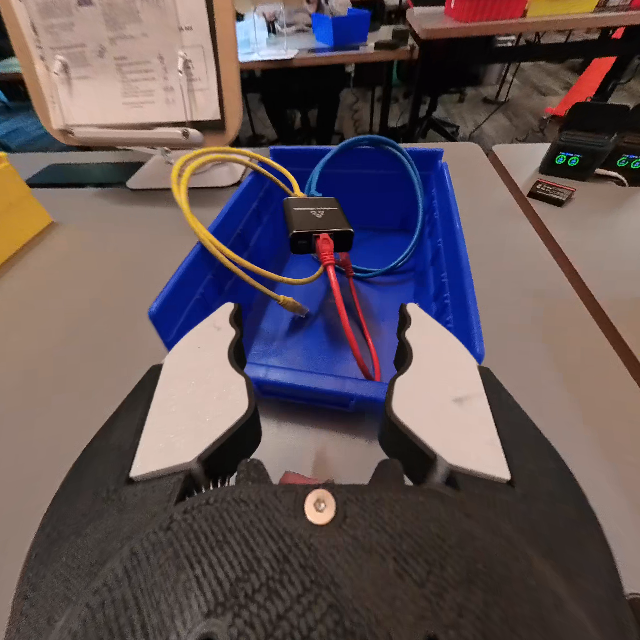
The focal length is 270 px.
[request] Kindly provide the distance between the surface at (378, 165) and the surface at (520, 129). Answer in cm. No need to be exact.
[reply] They're about 297cm apart.
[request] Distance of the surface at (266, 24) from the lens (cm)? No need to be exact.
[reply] Estimated at 136cm.
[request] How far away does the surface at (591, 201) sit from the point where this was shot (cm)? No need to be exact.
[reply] The camera is 41cm from the surface at (591, 201).
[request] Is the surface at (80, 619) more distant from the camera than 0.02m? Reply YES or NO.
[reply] YES.
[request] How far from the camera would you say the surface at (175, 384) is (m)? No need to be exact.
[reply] 0.08m.
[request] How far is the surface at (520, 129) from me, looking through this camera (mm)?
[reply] 2321mm from the camera.
